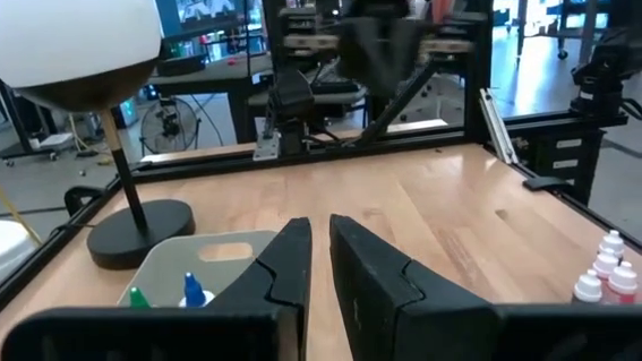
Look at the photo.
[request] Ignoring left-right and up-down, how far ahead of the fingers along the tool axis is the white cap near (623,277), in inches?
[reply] 6.3 in.
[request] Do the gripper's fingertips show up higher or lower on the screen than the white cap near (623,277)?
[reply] Higher.
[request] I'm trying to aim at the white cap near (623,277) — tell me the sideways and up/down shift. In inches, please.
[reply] Right by 11.0 in, then down by 5.6 in.
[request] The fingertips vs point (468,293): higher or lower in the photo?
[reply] Higher.
